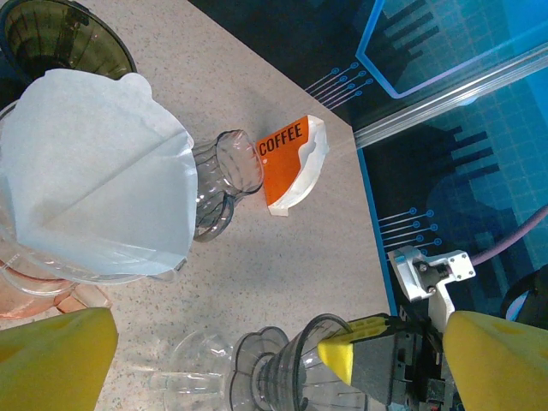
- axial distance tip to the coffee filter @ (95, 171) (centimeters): 8
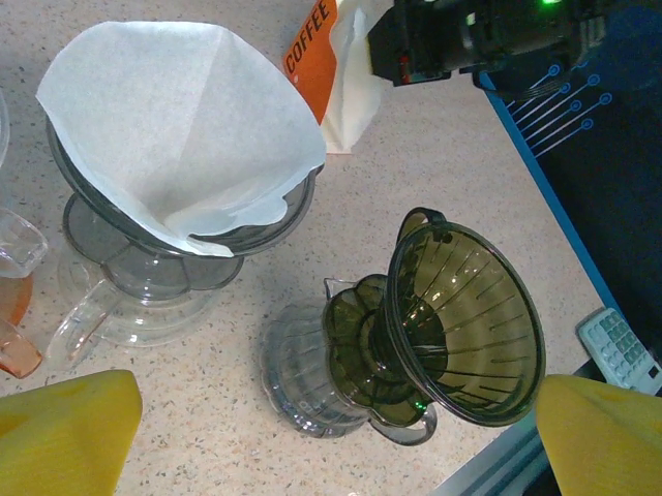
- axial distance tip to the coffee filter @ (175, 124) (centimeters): 13
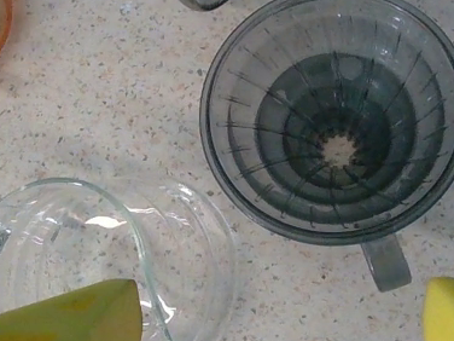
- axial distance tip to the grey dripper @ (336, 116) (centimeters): 16
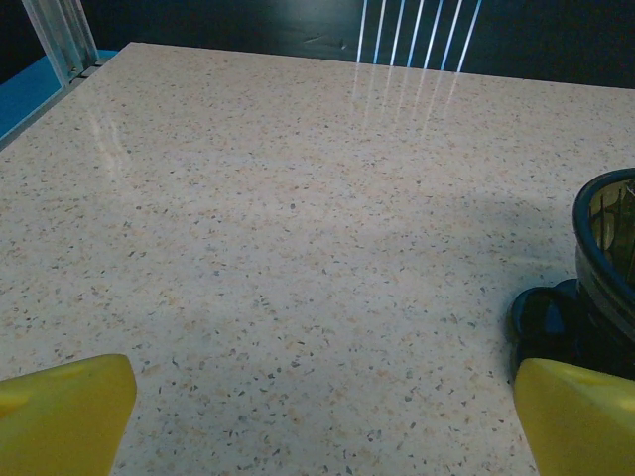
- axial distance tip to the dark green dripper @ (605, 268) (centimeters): 4
